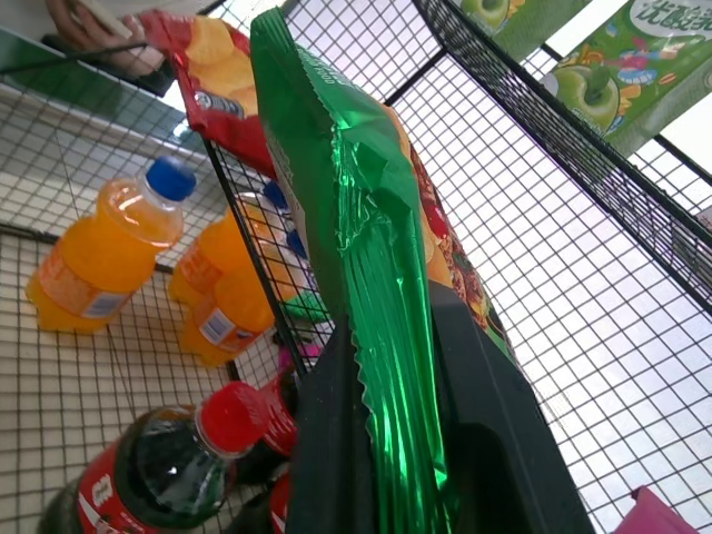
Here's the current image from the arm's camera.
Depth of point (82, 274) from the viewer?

In camera coordinates, point (82, 274) has a depth of 11.4 inches.

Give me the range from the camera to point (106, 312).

Seen from the camera, point (106, 312) lies at a depth of 12.4 inches.

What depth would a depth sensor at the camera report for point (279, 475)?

Measured from the camera, point (279, 475) is 12.4 inches away.

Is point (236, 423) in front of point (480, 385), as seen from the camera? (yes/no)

no

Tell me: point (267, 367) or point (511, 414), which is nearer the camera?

Comparing how far point (267, 367) and point (511, 414) are from the camera, the nearer is point (511, 414).

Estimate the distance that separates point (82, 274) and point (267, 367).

Between point (82, 274) and point (267, 367), the distance is 8.2 inches.

